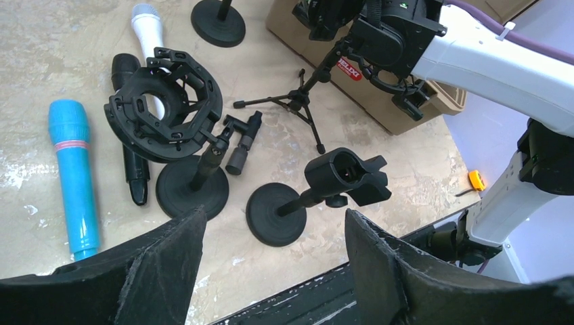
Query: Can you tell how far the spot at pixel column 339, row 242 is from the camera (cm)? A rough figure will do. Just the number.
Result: 55
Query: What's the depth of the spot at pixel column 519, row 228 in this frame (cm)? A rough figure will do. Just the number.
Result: 76
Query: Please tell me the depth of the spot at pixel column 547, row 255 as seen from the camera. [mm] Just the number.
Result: 715
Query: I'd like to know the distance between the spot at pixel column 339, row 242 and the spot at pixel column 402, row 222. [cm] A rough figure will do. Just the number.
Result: 18
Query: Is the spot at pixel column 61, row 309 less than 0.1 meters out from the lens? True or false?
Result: True.
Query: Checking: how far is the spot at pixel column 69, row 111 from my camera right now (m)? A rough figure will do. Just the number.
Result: 0.38
